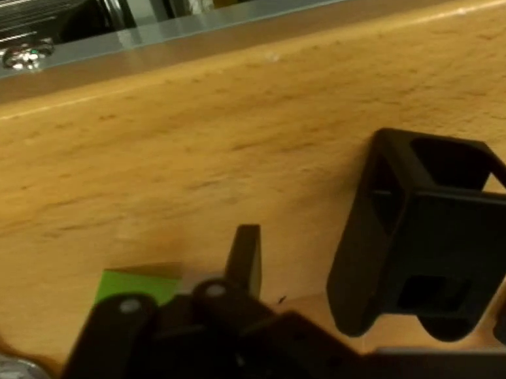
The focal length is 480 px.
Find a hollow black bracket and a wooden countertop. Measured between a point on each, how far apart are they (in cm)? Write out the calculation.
Hollow black bracket: at (455, 238), depth ≈ 14.9 cm
Wooden countertop: at (141, 186), depth ≈ 17.6 cm
Gap in the image plane ≈ 10.7 cm
Depth gap = 17.6 − 14.9 = 2.7 cm
Total distance = √(gap in the image plane² + depth gap²) = √(10.7² + 2.7²) = 11.0 cm
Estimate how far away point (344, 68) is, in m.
0.16
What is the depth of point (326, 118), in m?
0.17
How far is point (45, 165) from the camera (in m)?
0.17
